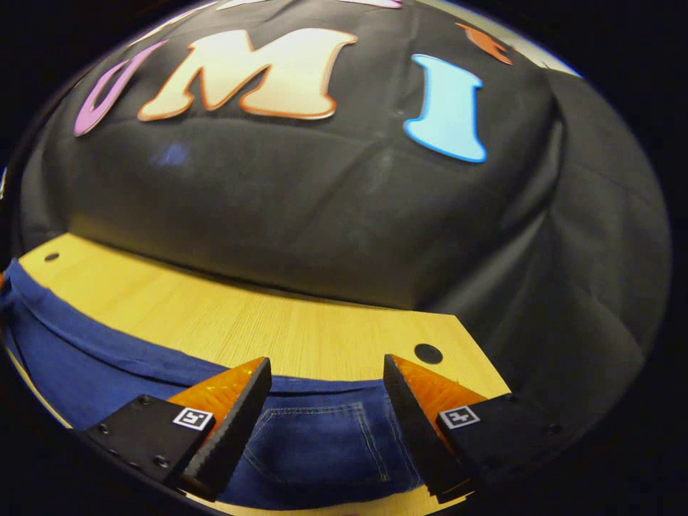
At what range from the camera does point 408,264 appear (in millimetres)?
421

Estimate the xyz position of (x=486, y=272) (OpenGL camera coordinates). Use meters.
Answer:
(0.361, -0.039, -0.498)

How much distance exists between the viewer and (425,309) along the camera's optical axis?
0.505m

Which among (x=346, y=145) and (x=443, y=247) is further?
(x=443, y=247)

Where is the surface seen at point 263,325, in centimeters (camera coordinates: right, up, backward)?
(-11.8, -11.3, -30.9)

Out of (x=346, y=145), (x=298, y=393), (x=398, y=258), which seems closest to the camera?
(x=298, y=393)

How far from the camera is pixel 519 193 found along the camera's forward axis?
15.16 inches

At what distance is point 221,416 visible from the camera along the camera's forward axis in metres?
0.064

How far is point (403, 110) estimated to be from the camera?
0.893ft

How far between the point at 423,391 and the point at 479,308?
0.573m

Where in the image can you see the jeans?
[87,365]

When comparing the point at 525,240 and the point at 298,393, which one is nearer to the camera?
the point at 298,393

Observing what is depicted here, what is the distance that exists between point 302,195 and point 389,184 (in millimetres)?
134

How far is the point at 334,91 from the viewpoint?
24.6 centimetres

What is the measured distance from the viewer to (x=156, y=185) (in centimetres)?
27.7

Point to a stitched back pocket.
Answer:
(323, 441)

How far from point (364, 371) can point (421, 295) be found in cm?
26.0

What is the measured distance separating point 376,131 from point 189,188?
1.009 feet

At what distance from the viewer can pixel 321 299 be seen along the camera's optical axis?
43.0cm
